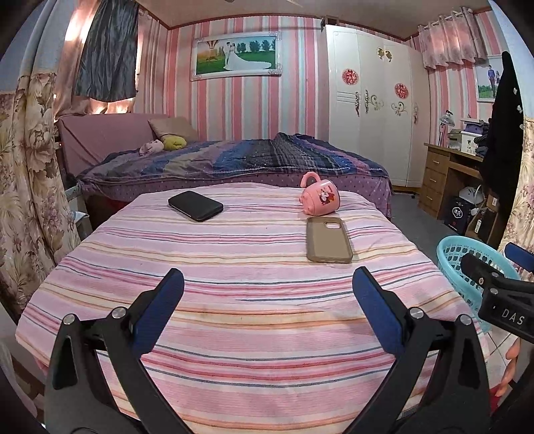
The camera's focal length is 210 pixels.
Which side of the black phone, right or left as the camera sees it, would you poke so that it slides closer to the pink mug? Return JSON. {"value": "left"}
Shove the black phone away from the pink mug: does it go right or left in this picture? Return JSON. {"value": "left"}
